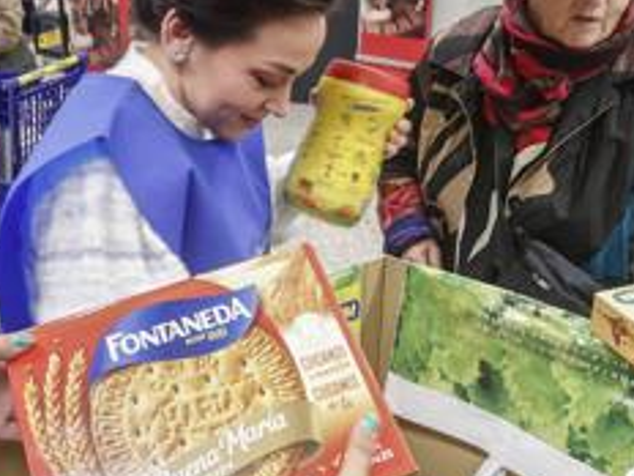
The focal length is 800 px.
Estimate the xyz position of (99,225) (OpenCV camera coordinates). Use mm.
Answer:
(-272, -15, 962)

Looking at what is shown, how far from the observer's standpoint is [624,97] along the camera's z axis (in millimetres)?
1458

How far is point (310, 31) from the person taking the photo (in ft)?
3.72

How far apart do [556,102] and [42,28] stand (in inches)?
219

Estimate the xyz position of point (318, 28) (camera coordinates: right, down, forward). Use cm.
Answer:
(0, -30, 116)

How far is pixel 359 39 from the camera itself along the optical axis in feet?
20.7

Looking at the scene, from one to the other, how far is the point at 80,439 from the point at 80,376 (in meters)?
0.06

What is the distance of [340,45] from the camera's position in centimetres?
658

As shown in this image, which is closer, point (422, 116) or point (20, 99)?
point (422, 116)

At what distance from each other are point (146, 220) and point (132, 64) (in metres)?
0.28

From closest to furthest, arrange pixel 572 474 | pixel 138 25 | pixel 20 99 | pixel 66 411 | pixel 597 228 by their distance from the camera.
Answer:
pixel 66 411, pixel 572 474, pixel 138 25, pixel 597 228, pixel 20 99

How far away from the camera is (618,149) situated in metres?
1.47

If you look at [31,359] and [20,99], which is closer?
[31,359]

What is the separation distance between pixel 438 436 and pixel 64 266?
22.8 inches

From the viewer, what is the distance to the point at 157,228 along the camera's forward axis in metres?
1.04

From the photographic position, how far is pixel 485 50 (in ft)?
5.04

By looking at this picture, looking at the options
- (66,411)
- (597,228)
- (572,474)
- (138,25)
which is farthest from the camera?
(597,228)

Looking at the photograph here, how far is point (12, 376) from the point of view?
76 cm

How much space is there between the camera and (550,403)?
103 cm

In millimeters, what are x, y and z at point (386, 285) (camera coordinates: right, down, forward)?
(93, 68, 1133)

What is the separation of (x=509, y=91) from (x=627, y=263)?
1.32 feet

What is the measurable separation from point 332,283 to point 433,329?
0.18 metres

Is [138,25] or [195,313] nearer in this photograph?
[195,313]
